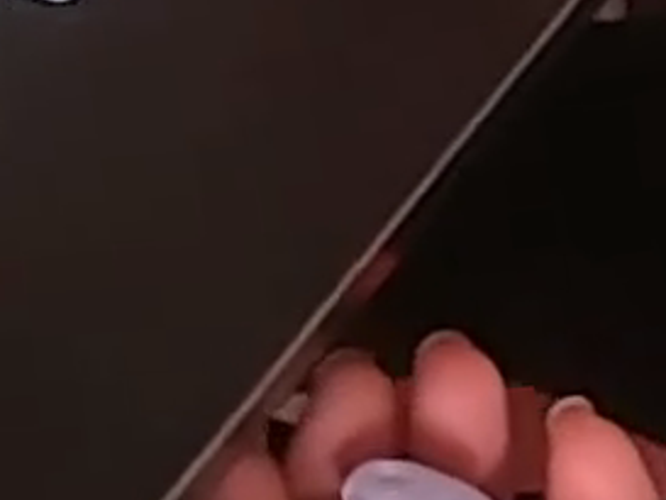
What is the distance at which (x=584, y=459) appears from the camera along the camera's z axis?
9.41 inches

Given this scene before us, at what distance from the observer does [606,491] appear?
9.44 inches

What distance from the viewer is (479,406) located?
0.25m

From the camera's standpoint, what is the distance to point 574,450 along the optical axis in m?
0.24

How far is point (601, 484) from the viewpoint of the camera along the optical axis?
0.785ft

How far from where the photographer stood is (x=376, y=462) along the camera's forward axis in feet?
0.81

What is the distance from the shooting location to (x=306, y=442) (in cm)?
25.1

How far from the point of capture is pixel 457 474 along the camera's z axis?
0.820 feet
